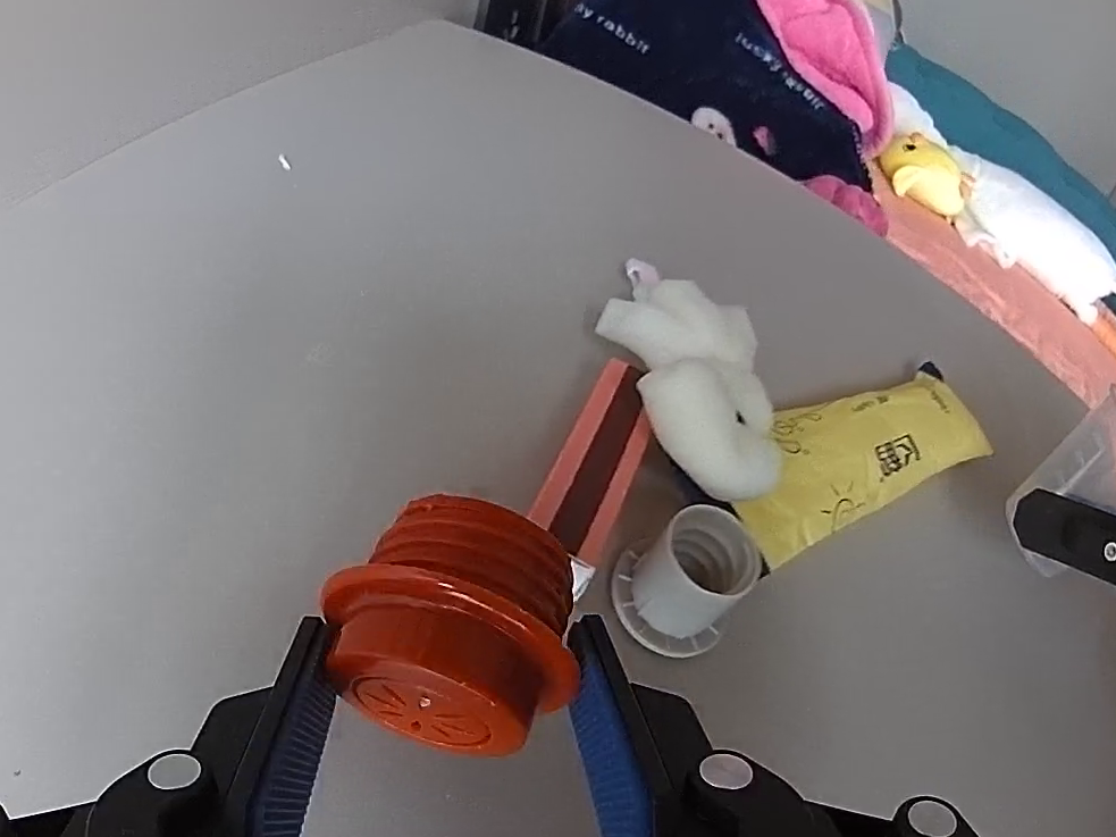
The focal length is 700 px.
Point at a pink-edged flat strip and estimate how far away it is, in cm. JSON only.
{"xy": [593, 465], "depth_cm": 16.3}
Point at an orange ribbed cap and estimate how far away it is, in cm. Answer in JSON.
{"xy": [445, 628], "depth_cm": 9.8}
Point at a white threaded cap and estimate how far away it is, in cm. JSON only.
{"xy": [685, 578], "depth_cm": 14.3}
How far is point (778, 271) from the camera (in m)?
0.27
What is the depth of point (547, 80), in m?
0.34
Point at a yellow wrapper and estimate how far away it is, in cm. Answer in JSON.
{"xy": [866, 465], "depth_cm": 18.7}
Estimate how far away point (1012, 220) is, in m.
1.06
